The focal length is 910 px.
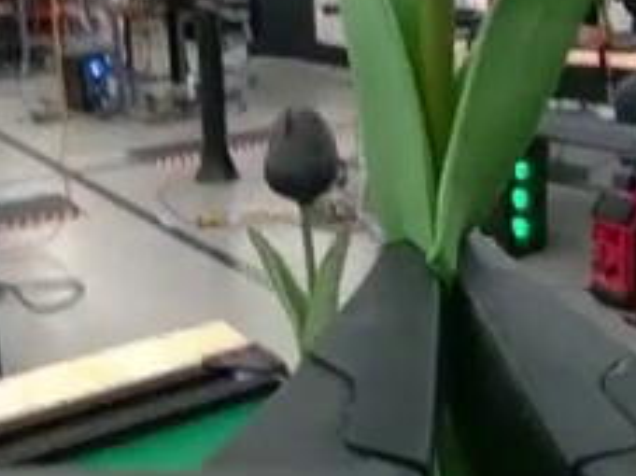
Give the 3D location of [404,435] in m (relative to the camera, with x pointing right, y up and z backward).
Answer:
(0.006, -0.014, -0.065)

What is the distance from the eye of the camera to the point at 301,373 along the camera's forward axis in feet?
0.245

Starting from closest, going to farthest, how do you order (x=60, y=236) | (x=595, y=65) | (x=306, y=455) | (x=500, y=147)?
(x=306, y=455), (x=500, y=147), (x=595, y=65), (x=60, y=236)

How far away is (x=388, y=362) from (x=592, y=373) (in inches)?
0.64

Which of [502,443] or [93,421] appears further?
[93,421]

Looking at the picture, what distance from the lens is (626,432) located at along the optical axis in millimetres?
64

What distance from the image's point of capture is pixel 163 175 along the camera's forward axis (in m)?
4.814

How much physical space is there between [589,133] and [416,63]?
348.8cm

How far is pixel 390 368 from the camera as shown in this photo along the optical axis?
0.246ft

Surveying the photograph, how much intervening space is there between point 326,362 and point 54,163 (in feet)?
17.111

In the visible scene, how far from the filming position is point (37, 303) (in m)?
3.236

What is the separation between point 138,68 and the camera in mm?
5857

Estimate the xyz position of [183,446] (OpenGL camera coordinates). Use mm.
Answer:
(-111, -170, -775)

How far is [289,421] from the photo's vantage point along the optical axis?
2.63 inches

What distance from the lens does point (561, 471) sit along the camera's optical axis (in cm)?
6.3

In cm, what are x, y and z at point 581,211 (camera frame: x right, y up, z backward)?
(111.5, 11.8, -383.7)

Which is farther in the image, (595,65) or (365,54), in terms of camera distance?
(595,65)

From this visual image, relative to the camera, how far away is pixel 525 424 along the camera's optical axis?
71 millimetres

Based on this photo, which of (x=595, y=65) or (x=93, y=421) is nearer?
(x=93, y=421)

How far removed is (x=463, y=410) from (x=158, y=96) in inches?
236.91

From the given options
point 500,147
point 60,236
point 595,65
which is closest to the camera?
point 500,147

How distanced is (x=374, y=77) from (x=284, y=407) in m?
0.045

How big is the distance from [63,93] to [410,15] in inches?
229.39
